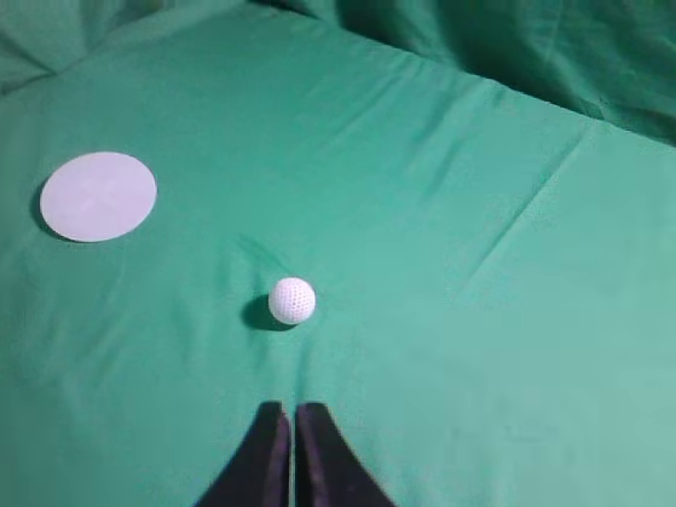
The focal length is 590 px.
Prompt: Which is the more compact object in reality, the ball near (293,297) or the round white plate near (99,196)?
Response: The ball

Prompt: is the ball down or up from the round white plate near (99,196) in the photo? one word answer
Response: Down

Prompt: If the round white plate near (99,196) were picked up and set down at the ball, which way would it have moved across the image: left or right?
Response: Right

